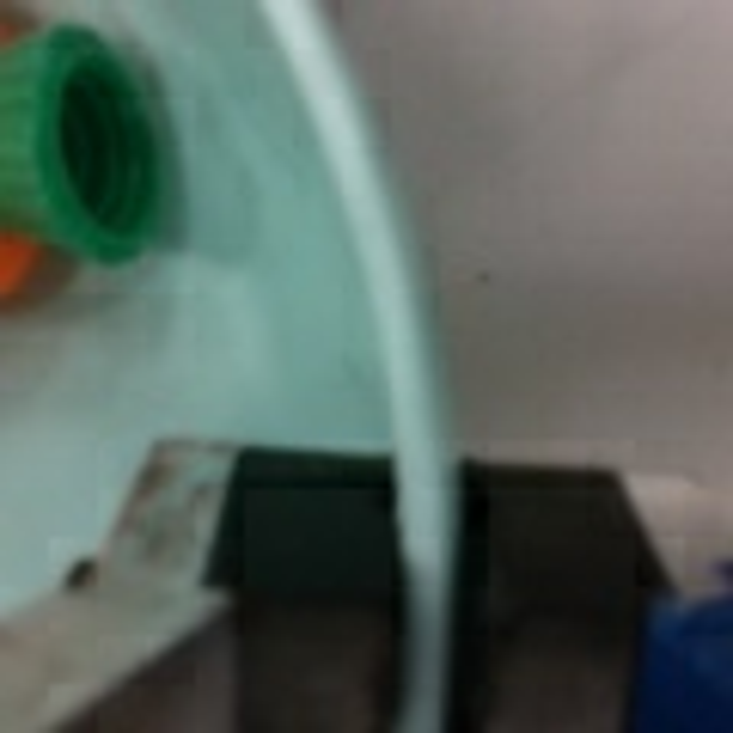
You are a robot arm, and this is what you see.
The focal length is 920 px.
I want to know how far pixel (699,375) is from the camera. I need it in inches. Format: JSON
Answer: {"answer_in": 5.3}
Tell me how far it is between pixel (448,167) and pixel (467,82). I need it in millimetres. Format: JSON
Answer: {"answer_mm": 12}
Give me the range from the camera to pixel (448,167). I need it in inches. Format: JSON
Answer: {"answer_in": 5.1}
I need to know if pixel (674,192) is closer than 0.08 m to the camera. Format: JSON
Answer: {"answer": false}
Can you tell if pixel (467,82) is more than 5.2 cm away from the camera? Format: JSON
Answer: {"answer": true}
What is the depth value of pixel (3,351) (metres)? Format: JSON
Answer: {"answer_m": 0.113}
